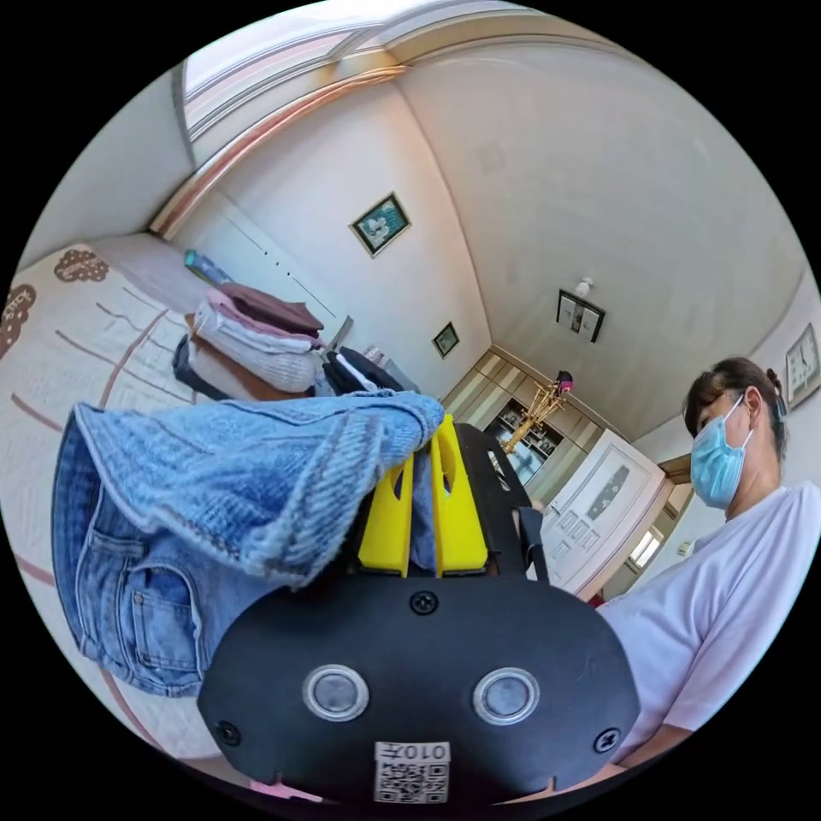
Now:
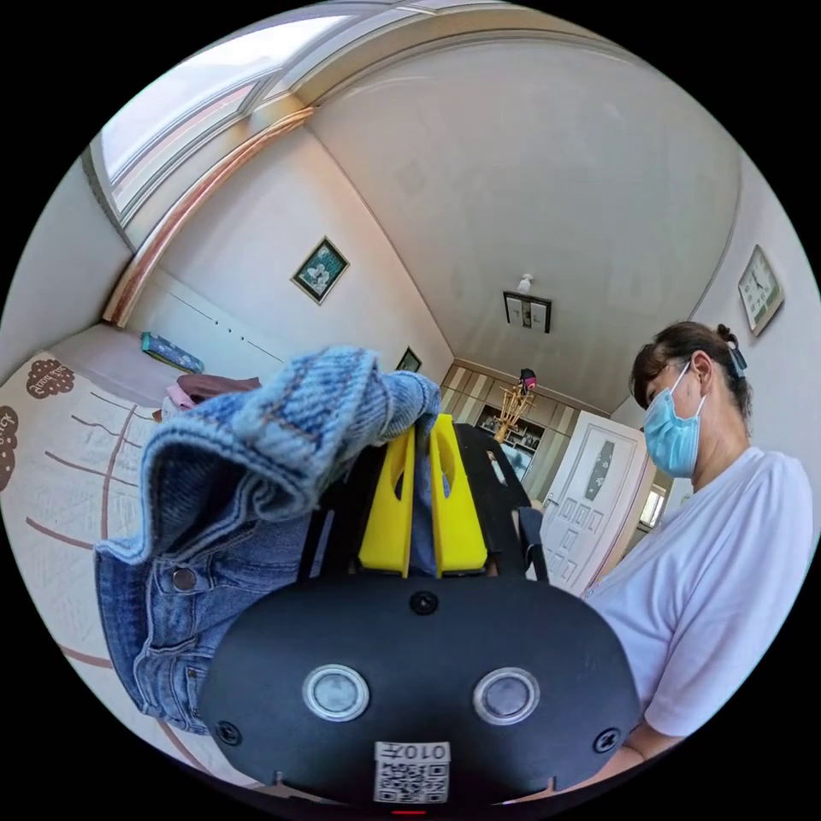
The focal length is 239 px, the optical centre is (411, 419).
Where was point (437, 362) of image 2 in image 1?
[474, 343]
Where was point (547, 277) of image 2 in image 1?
[607, 286]
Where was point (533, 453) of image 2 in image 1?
[545, 458]
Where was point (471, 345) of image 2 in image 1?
[512, 335]
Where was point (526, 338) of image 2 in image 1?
[569, 342]
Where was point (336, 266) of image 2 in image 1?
[397, 223]
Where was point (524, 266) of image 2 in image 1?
[586, 269]
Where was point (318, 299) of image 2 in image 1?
[372, 252]
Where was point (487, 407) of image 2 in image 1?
[512, 401]
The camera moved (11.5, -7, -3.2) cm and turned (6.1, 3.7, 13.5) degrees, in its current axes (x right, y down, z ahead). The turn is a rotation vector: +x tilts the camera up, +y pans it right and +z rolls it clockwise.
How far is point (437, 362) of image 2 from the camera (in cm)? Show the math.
Same point in image 1: (474, 343)
Lens distortion: small
Corrected for the turn = (474, 343) rotated by (-6.1, -3.7, -13.5) degrees = (441, 361)
Parallax in x = 441 − 437 = 4 px, too small to triangulate
Depth by eye ≈ 561.6 cm
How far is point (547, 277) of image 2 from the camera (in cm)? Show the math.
Same point in image 1: (607, 286)
Lens distortion: too large to triangulate
Depth by eye ≈ 236.8 cm
